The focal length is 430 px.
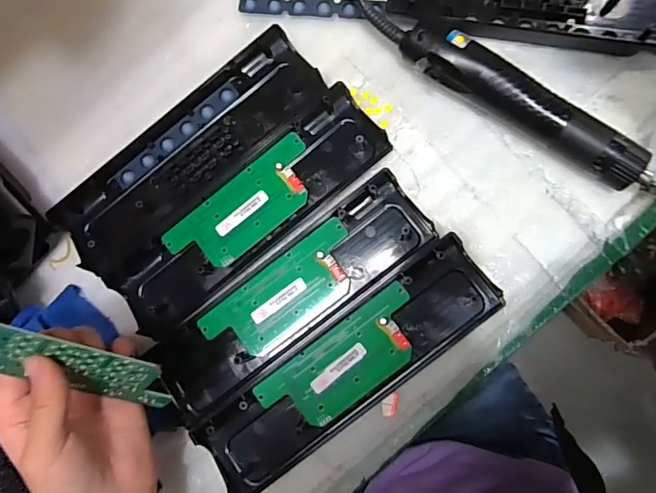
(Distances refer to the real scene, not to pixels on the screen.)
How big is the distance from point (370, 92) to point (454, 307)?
18.8 cm

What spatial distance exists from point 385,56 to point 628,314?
2.631 feet

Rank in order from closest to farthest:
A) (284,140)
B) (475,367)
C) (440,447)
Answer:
(475,367) < (284,140) < (440,447)

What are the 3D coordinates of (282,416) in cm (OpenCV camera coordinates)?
(-3.4, 12.8, 32.7)

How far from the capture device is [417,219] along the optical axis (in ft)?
1.105

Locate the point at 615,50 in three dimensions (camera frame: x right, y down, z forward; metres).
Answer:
(0.229, -0.156, 0.339)

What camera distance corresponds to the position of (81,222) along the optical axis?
38.1 centimetres

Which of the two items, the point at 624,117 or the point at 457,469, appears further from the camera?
the point at 457,469

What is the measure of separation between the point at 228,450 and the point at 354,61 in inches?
12.87

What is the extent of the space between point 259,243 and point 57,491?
198 mm

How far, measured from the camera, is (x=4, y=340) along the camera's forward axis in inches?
9.41

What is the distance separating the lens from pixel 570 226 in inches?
12.91

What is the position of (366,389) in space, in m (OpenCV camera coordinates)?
(0.029, 0.106, 0.321)

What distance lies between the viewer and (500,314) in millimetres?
326

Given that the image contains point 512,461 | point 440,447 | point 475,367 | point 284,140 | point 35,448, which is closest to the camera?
point 35,448

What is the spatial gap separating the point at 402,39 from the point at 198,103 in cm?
17.6

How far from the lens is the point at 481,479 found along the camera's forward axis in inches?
16.44

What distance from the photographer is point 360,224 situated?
0.343m

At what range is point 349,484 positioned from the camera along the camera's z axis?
32.6 cm

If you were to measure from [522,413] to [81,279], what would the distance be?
1.587ft

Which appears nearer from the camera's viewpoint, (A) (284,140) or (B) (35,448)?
(B) (35,448)

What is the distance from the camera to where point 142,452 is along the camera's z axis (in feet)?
0.927

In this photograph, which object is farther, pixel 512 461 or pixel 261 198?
pixel 512 461
